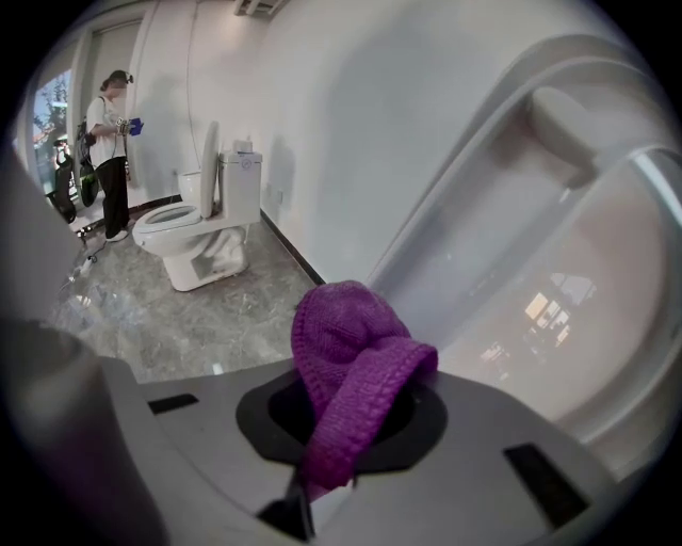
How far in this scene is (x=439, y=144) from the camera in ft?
1.087

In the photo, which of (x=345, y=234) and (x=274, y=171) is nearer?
(x=345, y=234)

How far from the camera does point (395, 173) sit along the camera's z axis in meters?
0.456

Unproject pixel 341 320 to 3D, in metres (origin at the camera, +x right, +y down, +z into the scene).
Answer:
(-0.002, 0.028, 0.092)

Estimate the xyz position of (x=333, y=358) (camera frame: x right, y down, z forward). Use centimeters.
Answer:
(-0.6, 4.7, 8.2)

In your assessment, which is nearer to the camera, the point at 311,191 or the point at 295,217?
the point at 311,191

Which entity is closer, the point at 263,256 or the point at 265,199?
the point at 263,256

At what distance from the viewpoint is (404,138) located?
0.393 m

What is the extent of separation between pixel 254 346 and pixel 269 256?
2.311 ft

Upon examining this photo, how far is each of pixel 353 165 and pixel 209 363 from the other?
104.0 centimetres

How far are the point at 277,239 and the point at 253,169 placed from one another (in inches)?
31.57

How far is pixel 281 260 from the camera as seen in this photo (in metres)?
1.162

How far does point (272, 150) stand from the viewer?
3.493ft

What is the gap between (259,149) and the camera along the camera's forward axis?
127.6 cm

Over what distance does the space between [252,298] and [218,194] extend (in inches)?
22.88

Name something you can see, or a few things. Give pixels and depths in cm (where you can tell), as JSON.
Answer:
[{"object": "cloth", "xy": [347, 356], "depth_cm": 8.5}, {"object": "person", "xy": [112, 144]}]

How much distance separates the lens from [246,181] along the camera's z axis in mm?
616

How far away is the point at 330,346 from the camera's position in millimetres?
85
